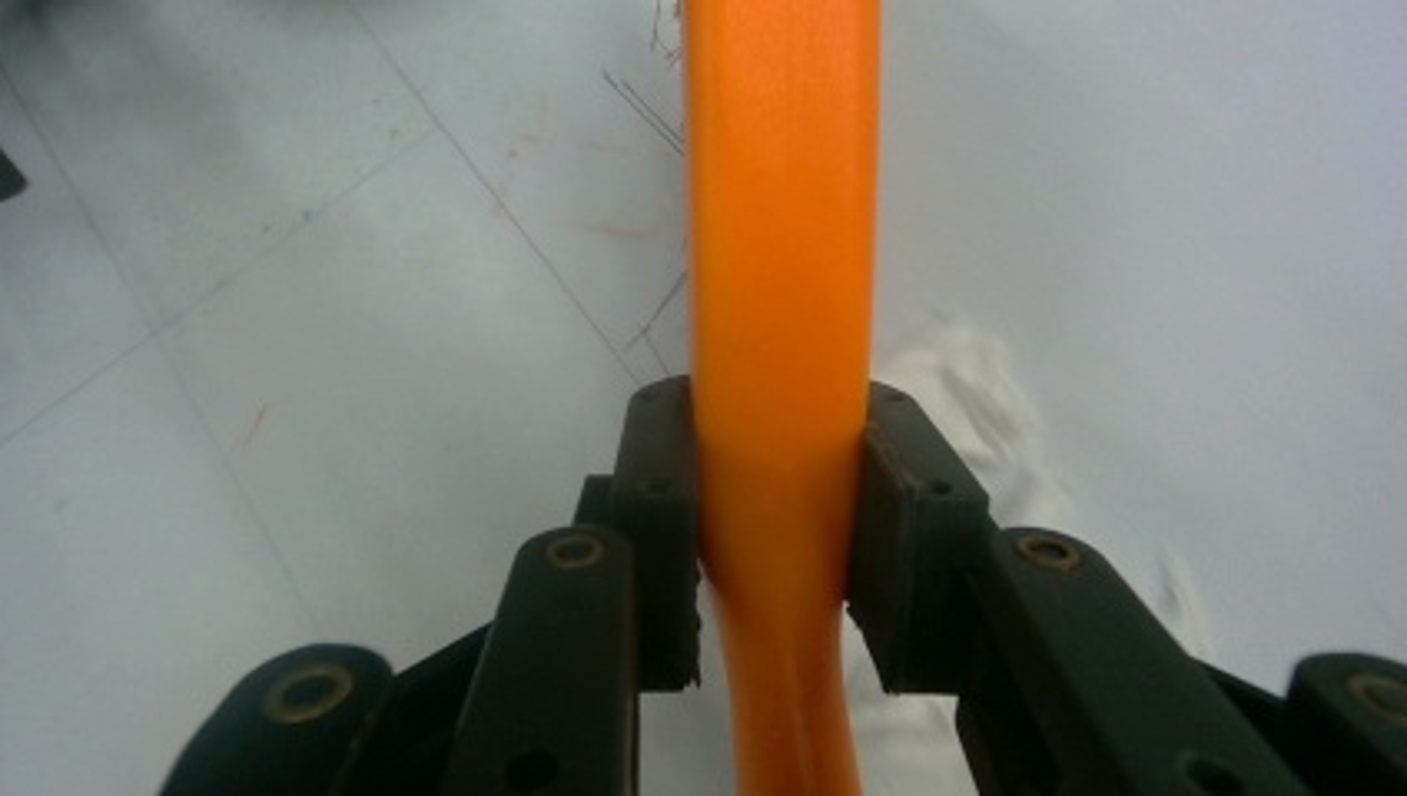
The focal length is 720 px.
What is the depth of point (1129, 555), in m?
0.143
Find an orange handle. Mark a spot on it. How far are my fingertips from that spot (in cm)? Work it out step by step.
Where the fingertips would meet: at (759, 439), depth ≈ 11.2 cm
Orange handle: at (784, 54), depth ≈ 7.7 cm
Forward = object depth − fingertip depth = 7.7 − 11.2 = -3.5 cm
Right of the fingertips ≈ 0.0 cm
Down from the fingertips ≈ -4.3 cm
Straight-line distance = √(forward² + right² + down²) = √((-3.5)² + 0.0² + (-4.3)²) = 5.5 cm
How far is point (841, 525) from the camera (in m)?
0.091
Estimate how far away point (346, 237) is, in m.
0.187
